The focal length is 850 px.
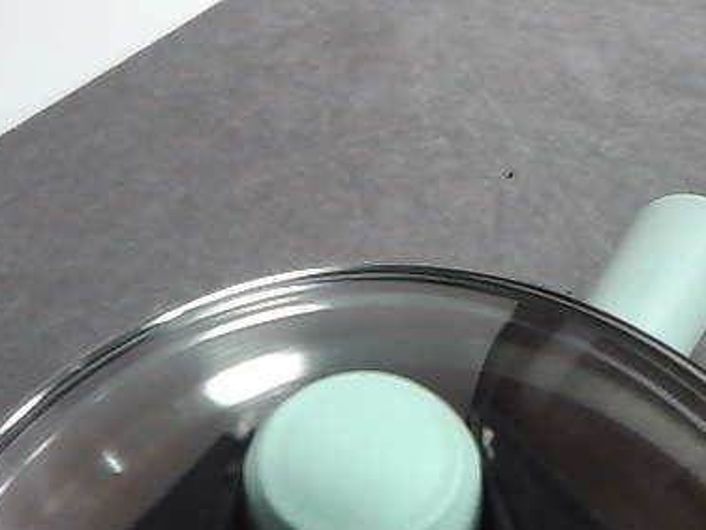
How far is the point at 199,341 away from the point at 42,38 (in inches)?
15.93

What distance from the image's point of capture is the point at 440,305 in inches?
7.37

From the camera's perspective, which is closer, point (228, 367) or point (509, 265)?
point (228, 367)

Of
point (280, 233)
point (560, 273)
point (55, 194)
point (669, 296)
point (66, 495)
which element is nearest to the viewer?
point (66, 495)

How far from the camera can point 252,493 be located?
0.345 ft

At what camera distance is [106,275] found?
417 mm

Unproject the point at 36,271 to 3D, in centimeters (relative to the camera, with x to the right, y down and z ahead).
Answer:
(-15.6, 0.3, 42.4)

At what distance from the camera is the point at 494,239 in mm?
411

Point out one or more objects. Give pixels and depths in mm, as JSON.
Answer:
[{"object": "lid", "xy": [124, 446], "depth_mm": 171}]

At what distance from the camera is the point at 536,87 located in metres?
0.506

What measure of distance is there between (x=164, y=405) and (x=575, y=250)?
10.58 inches

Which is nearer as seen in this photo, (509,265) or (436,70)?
(509,265)

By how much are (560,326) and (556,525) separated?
95mm

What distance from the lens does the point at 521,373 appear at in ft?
0.586

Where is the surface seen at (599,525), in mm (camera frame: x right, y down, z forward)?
(26, 27, 89)

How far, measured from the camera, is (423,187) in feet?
1.465

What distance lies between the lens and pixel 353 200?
0.444 m
